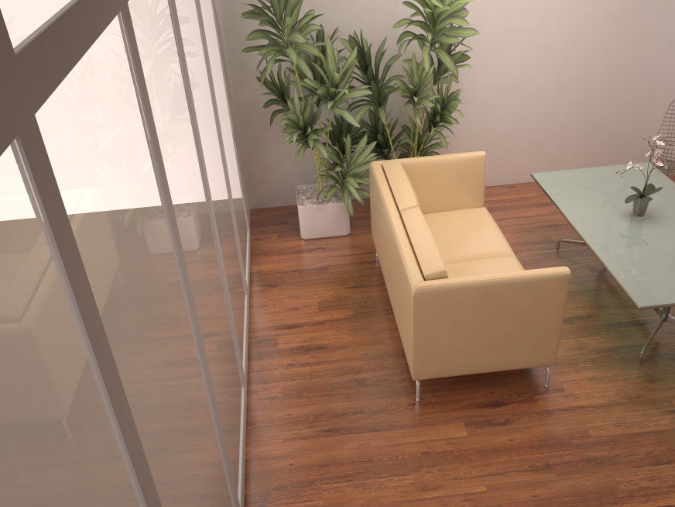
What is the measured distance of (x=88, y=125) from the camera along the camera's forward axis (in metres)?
1.56

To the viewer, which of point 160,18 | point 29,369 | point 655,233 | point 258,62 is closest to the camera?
point 29,369

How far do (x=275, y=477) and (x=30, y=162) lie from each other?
273cm

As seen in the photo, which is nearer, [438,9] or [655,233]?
[655,233]

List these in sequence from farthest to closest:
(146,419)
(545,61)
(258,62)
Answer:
(545,61)
(258,62)
(146,419)

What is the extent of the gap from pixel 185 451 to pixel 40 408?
1.13m

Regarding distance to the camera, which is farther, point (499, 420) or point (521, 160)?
point (521, 160)

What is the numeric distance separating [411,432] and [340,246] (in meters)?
2.22

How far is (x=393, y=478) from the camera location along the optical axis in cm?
348

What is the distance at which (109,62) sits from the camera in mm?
1825

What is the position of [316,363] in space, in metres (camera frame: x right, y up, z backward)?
(-0.13, -0.71, -4.37)

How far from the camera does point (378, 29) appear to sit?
5.77m

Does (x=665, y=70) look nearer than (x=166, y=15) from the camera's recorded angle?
No

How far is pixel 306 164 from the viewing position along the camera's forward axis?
6.27m

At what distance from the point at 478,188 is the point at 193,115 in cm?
263

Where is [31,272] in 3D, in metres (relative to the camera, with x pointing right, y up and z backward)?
(-0.50, -0.03, -1.12)

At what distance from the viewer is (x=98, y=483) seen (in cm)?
129

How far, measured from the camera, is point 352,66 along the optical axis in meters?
4.95

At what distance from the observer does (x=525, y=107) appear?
6199 millimetres

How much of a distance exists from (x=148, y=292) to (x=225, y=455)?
4.23 feet

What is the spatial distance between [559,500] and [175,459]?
2153 millimetres

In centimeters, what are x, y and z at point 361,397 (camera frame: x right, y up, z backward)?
(15, -86, -406)

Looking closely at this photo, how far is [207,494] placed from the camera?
8.00ft
